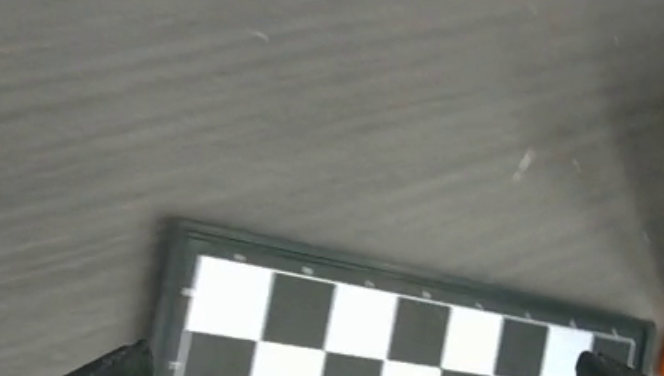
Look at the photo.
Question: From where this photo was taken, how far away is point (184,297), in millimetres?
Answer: Roughly 340 millimetres.

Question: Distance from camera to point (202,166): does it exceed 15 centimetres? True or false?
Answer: True.

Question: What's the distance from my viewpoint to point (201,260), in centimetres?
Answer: 34.5 centimetres from the camera.

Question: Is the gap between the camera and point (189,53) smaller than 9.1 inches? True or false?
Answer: False.

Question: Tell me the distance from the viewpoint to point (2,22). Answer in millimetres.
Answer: Around 337 millimetres.

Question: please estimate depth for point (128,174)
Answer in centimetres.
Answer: The camera is 35.3 centimetres from point (128,174).

